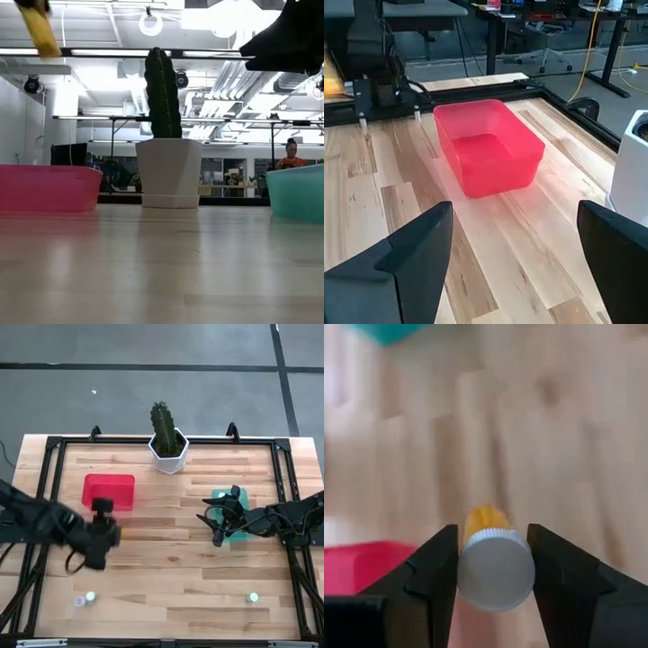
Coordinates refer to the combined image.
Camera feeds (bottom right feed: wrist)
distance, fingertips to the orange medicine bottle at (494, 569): 0.021 m
